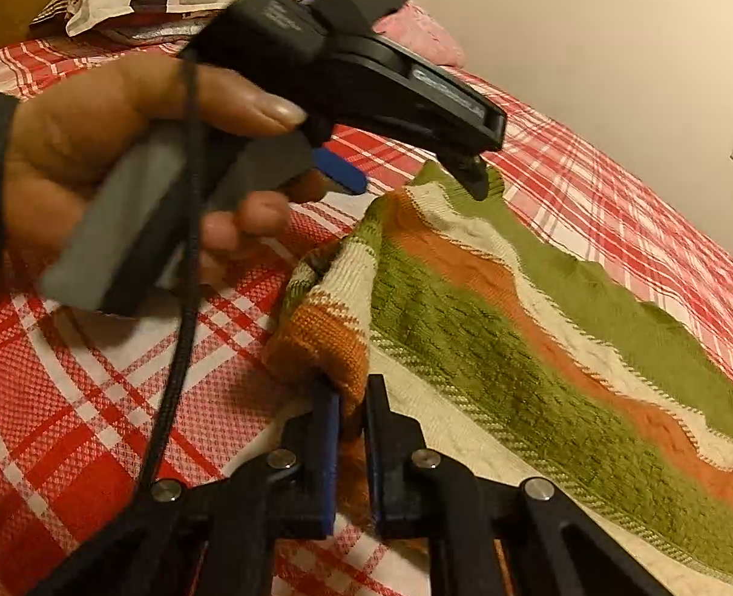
Q: ok so the surface at <560, 260> and the surface at <120, 450>, which one is further away from the camera in this shot
A: The surface at <560, 260>
Q: Would you say the surface at <219, 258> lies more than 22 cm from where the camera is? Reply YES or NO.
A: NO
Q: Checking: how far is the surface at <219, 258> from the surface at <34, 235> in centimetres?
A: 7.4 cm
Q: Distance of the surface at <120, 450> relative to the surface at <560, 260> in centimetres?
A: 30.2 cm
